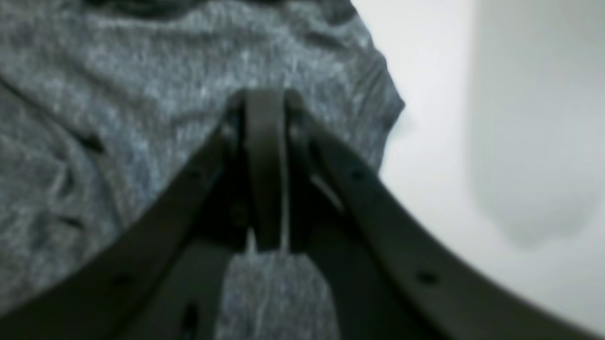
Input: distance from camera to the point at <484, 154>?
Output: Roughly 19.7 cm.
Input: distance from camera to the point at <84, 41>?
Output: Roughly 17.7 cm.
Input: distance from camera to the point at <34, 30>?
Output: Roughly 17.6 cm.
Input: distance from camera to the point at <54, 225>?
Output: Roughly 16.2 cm.
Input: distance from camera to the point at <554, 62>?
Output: Roughly 21.2 cm.
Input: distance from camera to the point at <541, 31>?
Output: Roughly 21.4 cm.
